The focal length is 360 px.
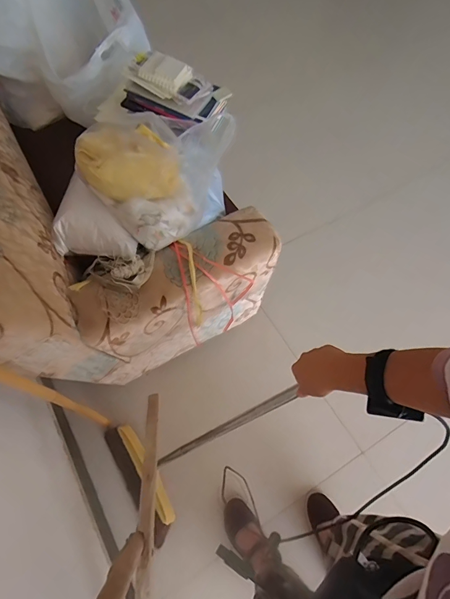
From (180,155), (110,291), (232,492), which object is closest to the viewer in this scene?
(180,155)

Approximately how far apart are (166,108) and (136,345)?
55.8 cm

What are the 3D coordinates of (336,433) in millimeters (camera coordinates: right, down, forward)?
(360, 431, 1154)

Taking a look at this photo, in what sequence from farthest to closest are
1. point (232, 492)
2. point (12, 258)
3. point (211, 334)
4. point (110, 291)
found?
point (211, 334)
point (232, 492)
point (110, 291)
point (12, 258)

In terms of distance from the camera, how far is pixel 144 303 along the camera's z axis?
0.79 m

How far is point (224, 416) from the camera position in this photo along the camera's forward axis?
1455 mm

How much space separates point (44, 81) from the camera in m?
0.94

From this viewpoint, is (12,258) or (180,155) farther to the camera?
(180,155)

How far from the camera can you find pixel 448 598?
0.21m

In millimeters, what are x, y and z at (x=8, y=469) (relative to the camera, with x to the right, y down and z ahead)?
(-431, 338, 714)

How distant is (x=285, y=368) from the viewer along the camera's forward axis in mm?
1417

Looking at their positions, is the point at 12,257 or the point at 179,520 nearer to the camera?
the point at 12,257

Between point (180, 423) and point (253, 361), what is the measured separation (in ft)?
1.24

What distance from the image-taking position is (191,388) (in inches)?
56.84

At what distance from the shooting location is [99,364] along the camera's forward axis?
884 mm

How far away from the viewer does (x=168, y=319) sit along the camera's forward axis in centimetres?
84.2

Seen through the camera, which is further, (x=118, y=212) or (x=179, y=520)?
(x=179, y=520)

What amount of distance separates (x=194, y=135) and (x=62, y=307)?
0.43 m

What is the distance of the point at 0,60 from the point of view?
89.6cm

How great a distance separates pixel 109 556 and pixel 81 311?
0.67 metres

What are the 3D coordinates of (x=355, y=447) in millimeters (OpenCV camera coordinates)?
(415, 470, 1137)

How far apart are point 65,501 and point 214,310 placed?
0.59 m

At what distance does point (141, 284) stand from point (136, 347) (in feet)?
0.64
